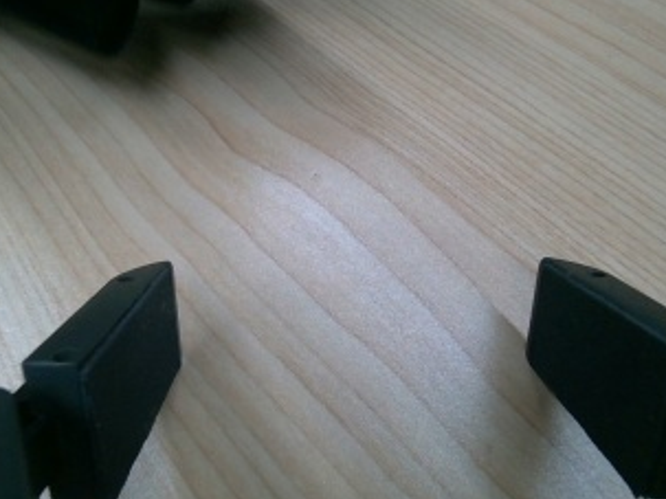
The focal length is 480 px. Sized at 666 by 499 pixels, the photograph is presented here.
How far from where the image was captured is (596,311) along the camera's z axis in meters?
0.07

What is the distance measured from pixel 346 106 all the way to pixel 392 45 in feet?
0.10

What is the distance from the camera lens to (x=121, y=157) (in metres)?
0.13

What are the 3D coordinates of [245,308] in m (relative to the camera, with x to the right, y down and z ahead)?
(-0.020, 0.014, 0.108)

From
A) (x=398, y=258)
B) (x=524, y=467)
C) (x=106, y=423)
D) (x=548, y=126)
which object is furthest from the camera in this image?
(x=548, y=126)

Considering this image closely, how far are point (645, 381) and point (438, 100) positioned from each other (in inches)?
3.93

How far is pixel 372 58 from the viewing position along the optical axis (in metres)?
0.15

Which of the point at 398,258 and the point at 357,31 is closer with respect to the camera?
the point at 398,258

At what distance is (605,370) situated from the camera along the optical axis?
73 millimetres

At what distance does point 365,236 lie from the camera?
0.12 m

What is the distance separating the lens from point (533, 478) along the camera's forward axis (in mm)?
93

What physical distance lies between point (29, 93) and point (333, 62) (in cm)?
9.2

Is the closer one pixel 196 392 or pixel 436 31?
pixel 196 392

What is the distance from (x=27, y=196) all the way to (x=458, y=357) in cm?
11.4

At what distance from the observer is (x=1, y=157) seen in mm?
126

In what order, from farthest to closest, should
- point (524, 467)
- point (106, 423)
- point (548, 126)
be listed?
point (548, 126) > point (524, 467) > point (106, 423)

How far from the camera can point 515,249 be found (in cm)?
11.9

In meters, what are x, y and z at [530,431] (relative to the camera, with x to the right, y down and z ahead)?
(0.040, 0.037, 0.098)

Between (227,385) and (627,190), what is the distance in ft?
0.37

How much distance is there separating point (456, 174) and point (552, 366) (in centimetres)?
6.0

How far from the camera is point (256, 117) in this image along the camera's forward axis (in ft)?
0.45

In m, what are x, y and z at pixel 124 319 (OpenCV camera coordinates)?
(-0.030, 0.010, 0.067)

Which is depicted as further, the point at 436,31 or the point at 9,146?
the point at 436,31
